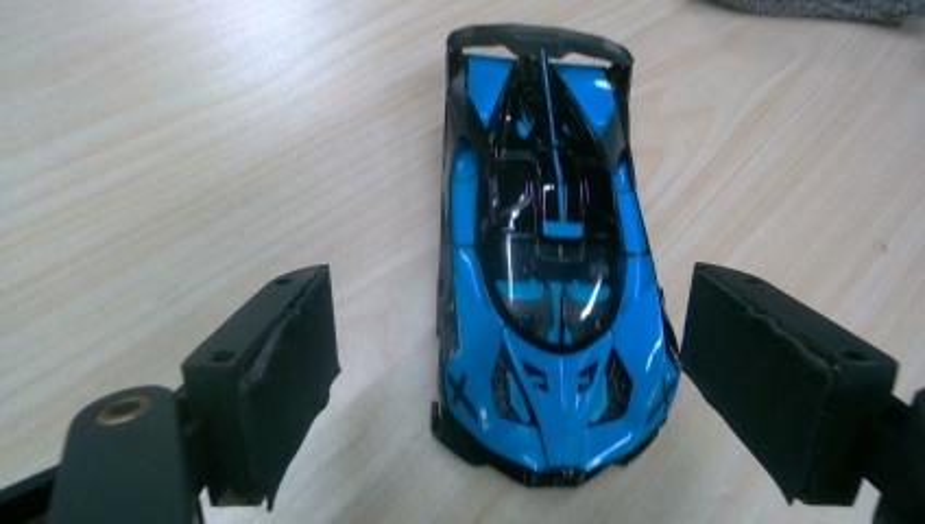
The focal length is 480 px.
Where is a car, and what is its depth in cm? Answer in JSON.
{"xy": [557, 361], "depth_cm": 12.9}
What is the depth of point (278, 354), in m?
0.071
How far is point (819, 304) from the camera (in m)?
0.175
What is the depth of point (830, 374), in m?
0.060
